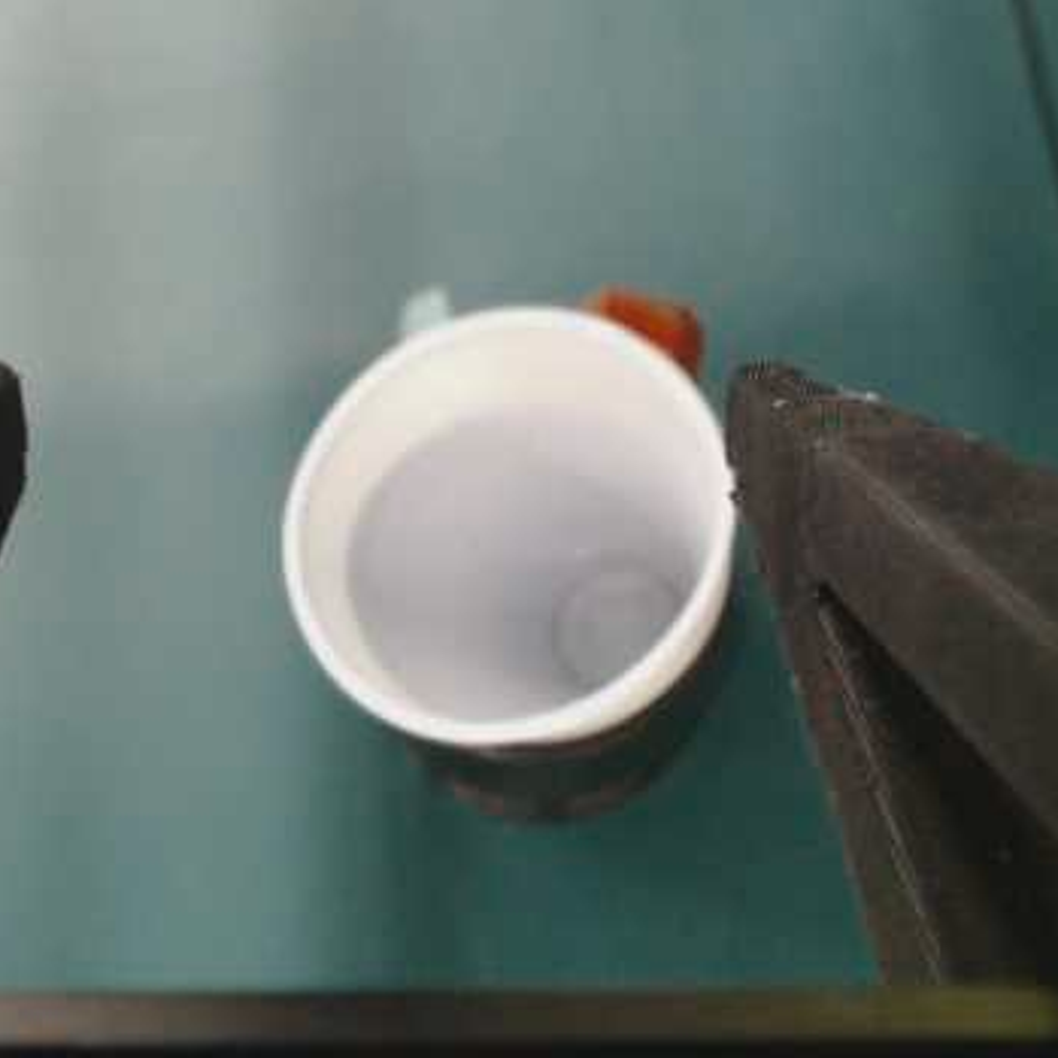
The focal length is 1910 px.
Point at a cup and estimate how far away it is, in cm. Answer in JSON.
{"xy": [513, 538], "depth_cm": 38.9}
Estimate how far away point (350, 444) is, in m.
0.352
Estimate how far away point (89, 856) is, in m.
0.398
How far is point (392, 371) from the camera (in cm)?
34.8
